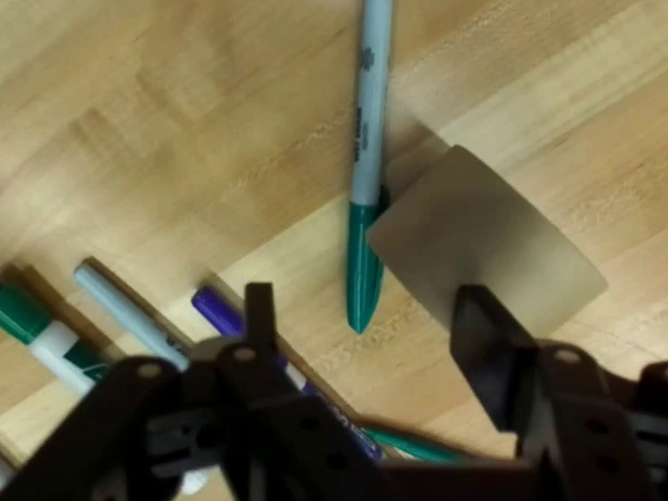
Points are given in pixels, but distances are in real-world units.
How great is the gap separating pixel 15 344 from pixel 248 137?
0.442 ft

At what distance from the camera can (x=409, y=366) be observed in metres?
0.26

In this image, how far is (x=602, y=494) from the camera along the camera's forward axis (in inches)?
3.27

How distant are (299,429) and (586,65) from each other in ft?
0.60

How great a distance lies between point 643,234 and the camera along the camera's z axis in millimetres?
242

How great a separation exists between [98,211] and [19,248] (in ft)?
0.12

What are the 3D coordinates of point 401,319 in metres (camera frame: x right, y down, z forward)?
(0.027, 0.028, 0.250)

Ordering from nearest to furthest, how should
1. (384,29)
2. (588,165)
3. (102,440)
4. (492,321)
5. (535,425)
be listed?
(102,440) < (535,425) < (492,321) < (384,29) < (588,165)

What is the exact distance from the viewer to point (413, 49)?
21.6 cm

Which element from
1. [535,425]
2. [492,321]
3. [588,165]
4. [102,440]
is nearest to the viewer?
[102,440]

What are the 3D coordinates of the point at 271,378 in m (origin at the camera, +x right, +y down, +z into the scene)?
(-0.012, 0.024, 0.114)

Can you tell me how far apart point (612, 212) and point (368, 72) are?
107 millimetres

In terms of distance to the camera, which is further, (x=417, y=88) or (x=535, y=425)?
(x=417, y=88)

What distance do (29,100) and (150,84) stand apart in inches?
1.82

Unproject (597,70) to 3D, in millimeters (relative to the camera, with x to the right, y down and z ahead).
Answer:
(90, -62, 222)

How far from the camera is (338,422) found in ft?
0.31

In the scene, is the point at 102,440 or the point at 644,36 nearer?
the point at 102,440

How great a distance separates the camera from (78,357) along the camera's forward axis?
0.759 ft

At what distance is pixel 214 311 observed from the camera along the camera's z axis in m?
0.23

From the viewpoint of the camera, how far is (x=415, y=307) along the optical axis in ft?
0.82

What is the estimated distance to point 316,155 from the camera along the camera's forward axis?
0.23m

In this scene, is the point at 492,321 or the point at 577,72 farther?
the point at 577,72

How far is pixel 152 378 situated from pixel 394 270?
3.69 inches
